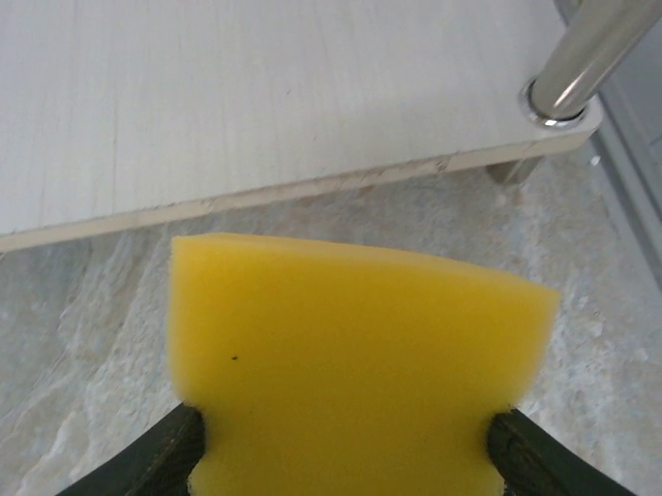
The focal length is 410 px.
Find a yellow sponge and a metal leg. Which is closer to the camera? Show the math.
Yellow sponge: at (353, 351), depth ≈ 7.9 cm
Metal leg: at (579, 56), depth ≈ 15.6 cm
Compare the depths: 7.9 < 15.6
Closer: yellow sponge
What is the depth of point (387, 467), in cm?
8.4
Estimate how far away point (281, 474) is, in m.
0.083
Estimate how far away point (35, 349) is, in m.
0.235
